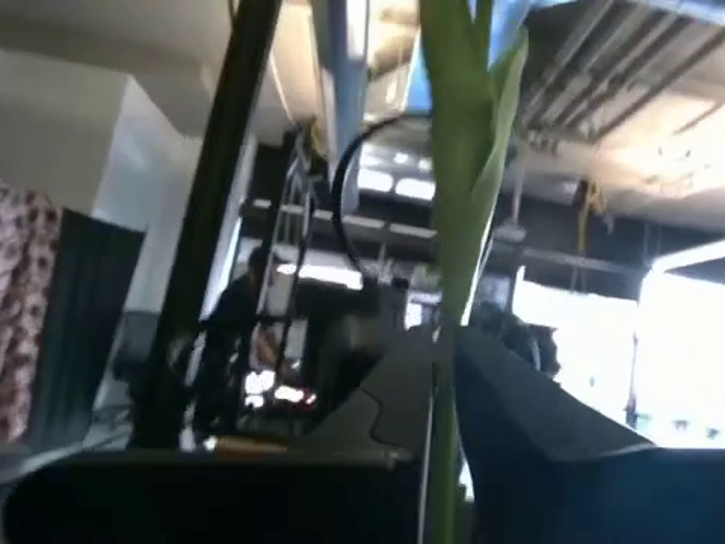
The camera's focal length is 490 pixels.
### Depth to the surface at 188,290, please. (in m)
About 0.50 metres

### Looking at this photo, is the surface at 609,30 farther from the camera than the surface at 8,360? (Y/N)
N

### Tell me how far into the scene the surface at 559,38 sits, measured from the camera. (in m)
About 2.61 metres

